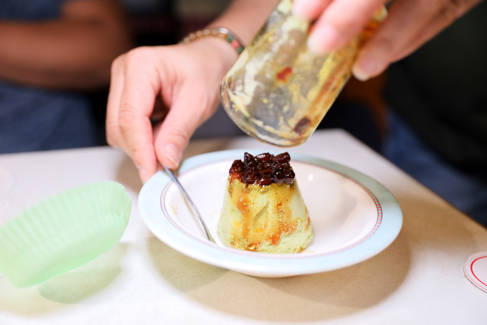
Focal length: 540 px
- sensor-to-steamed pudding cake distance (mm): 348
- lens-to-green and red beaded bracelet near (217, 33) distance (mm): 476
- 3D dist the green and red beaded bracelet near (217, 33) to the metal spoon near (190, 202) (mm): 185
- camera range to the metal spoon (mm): 356
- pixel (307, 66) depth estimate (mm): 267
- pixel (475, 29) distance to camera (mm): 534
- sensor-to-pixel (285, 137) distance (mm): 293
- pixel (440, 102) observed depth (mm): 577
